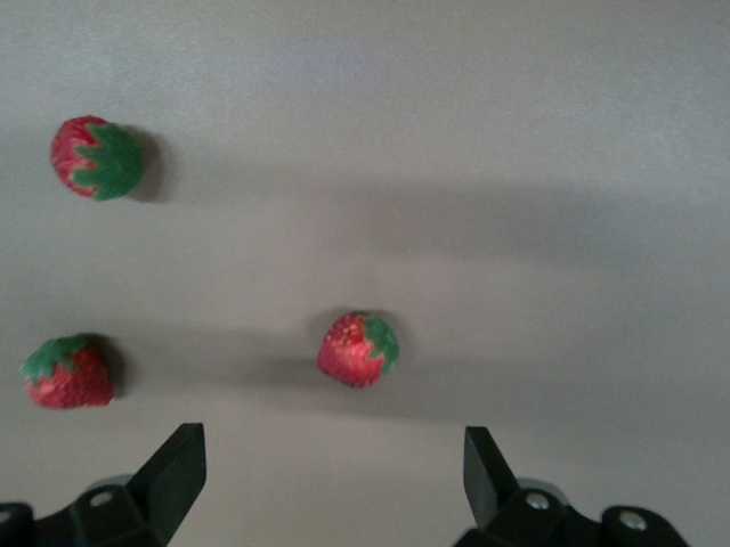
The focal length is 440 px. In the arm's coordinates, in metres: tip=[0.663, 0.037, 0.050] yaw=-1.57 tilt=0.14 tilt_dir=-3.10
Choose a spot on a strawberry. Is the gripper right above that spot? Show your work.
Strawberry: at (358, 350)
Going straight down, the gripper lands at: (342, 388)
Offset right in the image: about 0.008 m
Offset up in the image: about 0.020 m
Image right, in the arm's axes = (cos(yaw), sin(yaw)) = (cos(-1.57), sin(-1.57)) = (0.001, -1.000)
Image up, in the arm's axes = (-sin(yaw), cos(yaw)) = (1.000, 0.001)
Move = offset right * image right + offset up * image up = 0.008 * (0.001, -1.000) + 0.020 * (1.000, 0.001) = (0.020, -0.008) m
Target = tip + move = (0.663, 0.037) + (0.020, -0.008) = (0.683, 0.029) m
Distance to move = sqrt(0.020^2 + (-0.008)^2) = 0.022 m
Lined up (within 0.02 m)? 0.022 >= 0.02, so no
